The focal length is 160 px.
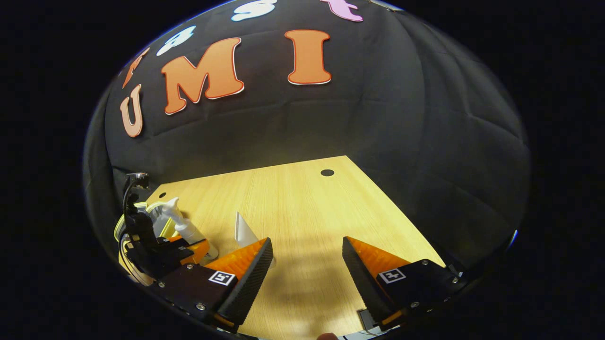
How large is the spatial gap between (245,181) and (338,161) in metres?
0.399

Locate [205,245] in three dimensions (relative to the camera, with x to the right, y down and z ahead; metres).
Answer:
(-0.206, 0.170, 0.238)

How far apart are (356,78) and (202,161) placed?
2.541ft

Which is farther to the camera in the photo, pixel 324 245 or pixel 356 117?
pixel 356 117

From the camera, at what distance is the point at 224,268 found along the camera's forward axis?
8.1 cm

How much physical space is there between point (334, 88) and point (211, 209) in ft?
2.207

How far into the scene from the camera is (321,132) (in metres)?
0.604

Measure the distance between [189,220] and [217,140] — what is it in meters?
0.412

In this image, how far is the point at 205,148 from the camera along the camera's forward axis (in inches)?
21.37

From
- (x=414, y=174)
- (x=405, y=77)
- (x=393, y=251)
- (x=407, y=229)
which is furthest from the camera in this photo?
(x=414, y=174)

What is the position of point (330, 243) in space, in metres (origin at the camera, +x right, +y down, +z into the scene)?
(0.059, 0.170, 0.295)

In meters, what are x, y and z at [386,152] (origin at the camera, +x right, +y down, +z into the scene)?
(0.383, -0.113, 0.616)

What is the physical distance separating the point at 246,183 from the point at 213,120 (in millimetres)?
314

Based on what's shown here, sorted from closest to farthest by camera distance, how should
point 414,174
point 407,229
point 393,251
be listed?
1. point 393,251
2. point 407,229
3. point 414,174

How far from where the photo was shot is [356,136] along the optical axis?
64.2 centimetres

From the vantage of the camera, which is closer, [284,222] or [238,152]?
[284,222]

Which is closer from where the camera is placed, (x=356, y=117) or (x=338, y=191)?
(x=338, y=191)

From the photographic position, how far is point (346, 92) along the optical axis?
50.3 centimetres

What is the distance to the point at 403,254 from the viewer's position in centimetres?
22.4

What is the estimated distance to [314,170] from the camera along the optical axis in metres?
0.592

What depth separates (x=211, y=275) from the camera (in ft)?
0.204

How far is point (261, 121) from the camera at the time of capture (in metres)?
0.525

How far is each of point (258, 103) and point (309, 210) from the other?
0.447 meters
